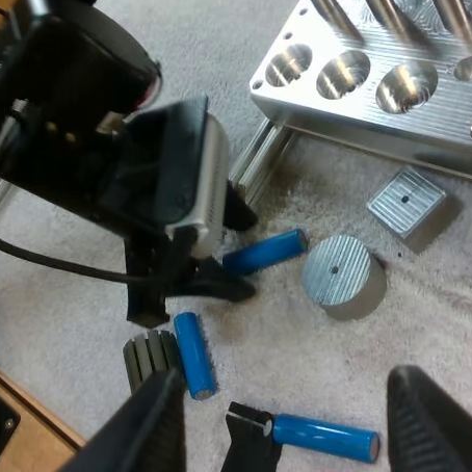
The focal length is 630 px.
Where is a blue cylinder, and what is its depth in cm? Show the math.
Location: (343, 441)
Edges: (274, 425), (378, 449)
Apparent span = √((378 − 274)² + (449 − 425)²) = 107 px
Physical span ≈ 6.6 cm
Distance from the camera = focal length × physical span ÷ apparent span = 630 × 6.6 ÷ 107 = 38.9 cm
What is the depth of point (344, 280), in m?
0.40
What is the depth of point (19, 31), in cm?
31.3
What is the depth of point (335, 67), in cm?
45.3
